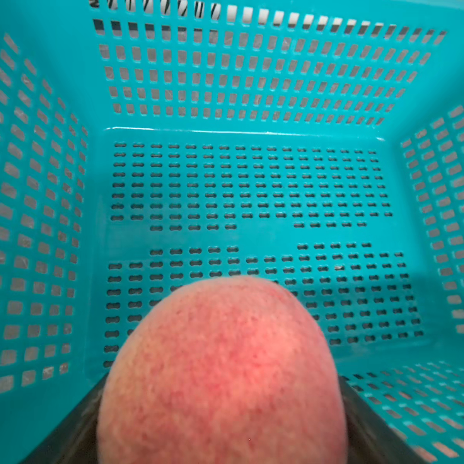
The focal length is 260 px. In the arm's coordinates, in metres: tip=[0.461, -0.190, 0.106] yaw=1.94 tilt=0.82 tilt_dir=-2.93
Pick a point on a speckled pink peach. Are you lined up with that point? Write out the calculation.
Speckled pink peach: at (222, 389)
Spot straight below the gripper: (218, 381)
Error right in the image ≈ -0.006 m
Error up in the image ≈ 0.004 m
Image right, in the arm's axes = (cos(yaw), sin(yaw)) = (cos(1.94), sin(1.94)) = (-0.361, 0.933)
Image up, in the arm's axes = (-sin(yaw), cos(yaw)) = (-0.933, -0.361)
Move = error right × image right + error up × image up = -0.006 × (-0.361, 0.933) + 0.004 × (-0.933, -0.361) = (-0.002, -0.007) m
Goal = tip + move = (0.461, -0.190) + (-0.002, -0.007) = (0.459, -0.197) m
Length of the move = √((-0.002)² + (-0.007)²) = 0.007 m
Lined up (within 0.02 m)? 0.007 < 0.02, so yes
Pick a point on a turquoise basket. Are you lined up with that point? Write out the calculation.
Turquoise basket: at (353, 150)
Spot straight below the gripper: (218, 381)
Error right in the image ≈ 0.150 m
Error up in the image ≈ 0.176 m
Image right, in the arm's axes = (cos(yaw), sin(yaw)) = (cos(1.94), sin(1.94)) = (-0.361, 0.933)
Image up, in the arm's axes = (-sin(yaw), cos(yaw)) = (-0.933, -0.361)
Move = error right × image right + error up × image up = 0.150 × (-0.361, 0.933) + 0.176 × (-0.933, -0.361) = (-0.218, 0.076) m
Goal = tip + move = (0.461, -0.190) + (-0.218, 0.076) = (0.243, -0.114) m
Length of the move = √((-0.218)² + 0.076²) = 0.231 m
Lined up (within 0.02 m)? 0.231 ≥ 0.02, so no
